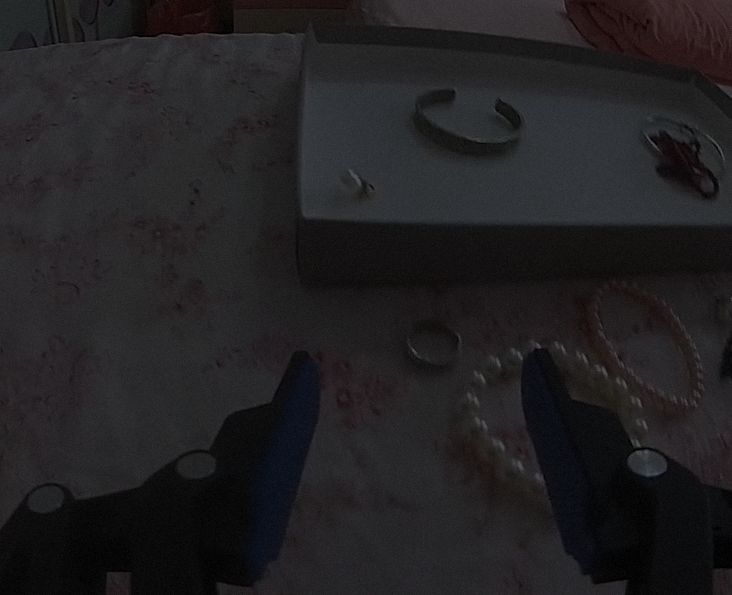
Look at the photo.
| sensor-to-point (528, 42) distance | 0.338m |
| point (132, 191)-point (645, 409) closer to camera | point (645, 409) |
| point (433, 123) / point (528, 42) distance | 0.129m |
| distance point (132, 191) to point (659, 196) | 0.293m |
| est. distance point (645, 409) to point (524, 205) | 0.122m |
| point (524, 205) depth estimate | 0.257m |
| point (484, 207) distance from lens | 0.253m |
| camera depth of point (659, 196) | 0.273m |
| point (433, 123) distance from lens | 0.284m |
